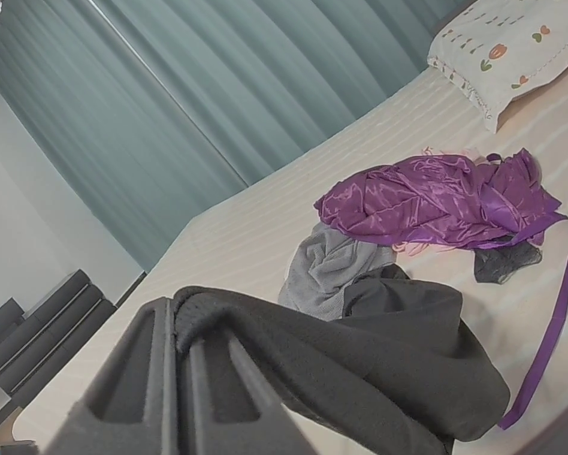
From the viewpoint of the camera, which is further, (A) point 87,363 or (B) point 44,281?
(B) point 44,281

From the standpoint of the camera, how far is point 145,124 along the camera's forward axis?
1919 millimetres

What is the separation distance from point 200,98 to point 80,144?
1297 millimetres

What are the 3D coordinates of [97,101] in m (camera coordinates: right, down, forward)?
(-1.347, -0.904, 1.868)

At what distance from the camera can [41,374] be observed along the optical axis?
1.894 metres

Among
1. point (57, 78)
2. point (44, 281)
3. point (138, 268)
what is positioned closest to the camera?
point (57, 78)

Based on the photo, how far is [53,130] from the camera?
7.019 feet

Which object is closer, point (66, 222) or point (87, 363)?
point (87, 363)

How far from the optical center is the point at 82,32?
1.532m

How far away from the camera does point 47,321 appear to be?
2078 millimetres

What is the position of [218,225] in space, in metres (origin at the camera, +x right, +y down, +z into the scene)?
(-0.302, -0.003, 1.467)

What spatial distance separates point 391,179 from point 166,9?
1.622 meters

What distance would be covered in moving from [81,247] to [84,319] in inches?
25.87

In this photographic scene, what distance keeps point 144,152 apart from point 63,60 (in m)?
0.996

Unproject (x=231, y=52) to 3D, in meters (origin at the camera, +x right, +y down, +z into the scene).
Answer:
(-0.243, -0.950, 1.527)

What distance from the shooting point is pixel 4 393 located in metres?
1.711

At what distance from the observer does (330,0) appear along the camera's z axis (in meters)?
1.300

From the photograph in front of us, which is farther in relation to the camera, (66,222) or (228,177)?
(66,222)

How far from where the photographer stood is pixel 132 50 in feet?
5.198

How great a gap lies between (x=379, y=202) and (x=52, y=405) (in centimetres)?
114.4

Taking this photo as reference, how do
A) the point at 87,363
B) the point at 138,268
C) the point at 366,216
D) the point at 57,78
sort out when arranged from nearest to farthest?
the point at 366,216 < the point at 87,363 < the point at 57,78 < the point at 138,268

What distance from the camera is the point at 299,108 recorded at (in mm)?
1677

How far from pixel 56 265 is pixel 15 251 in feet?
1.391
